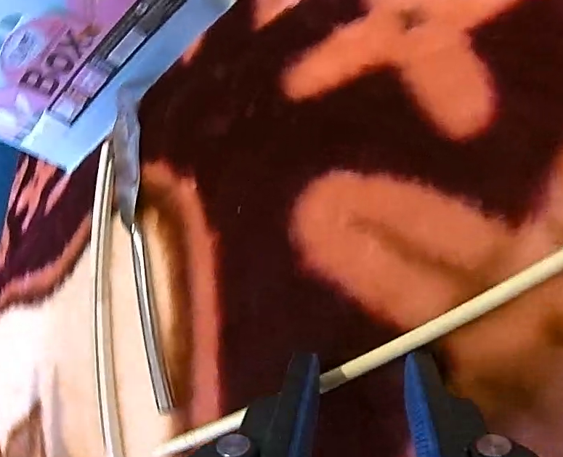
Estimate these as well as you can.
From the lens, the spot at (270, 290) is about 15.2 cm away.
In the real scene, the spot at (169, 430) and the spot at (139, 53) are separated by 21.4 cm, point to point.
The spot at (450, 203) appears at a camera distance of 12.0 cm.
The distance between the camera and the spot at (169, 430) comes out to 16.6 cm.
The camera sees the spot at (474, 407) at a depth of 8.7 cm.
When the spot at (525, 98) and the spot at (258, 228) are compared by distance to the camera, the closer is the spot at (525, 98).
